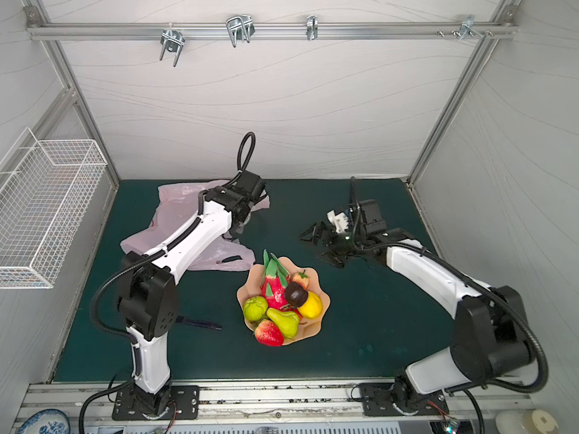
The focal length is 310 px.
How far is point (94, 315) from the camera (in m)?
0.46
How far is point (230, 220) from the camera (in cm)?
62.1
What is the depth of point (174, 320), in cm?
53.4
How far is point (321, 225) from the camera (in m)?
0.80
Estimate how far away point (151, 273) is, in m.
0.52
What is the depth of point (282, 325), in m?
0.80
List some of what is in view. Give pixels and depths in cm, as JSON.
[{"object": "green pear", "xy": [287, 322], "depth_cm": 80.4}, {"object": "red apple", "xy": [266, 331], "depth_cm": 77.0}]
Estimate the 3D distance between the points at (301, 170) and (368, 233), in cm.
58.7
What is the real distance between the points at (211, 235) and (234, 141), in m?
0.61
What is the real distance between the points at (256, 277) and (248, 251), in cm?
8.1
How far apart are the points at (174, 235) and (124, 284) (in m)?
0.11
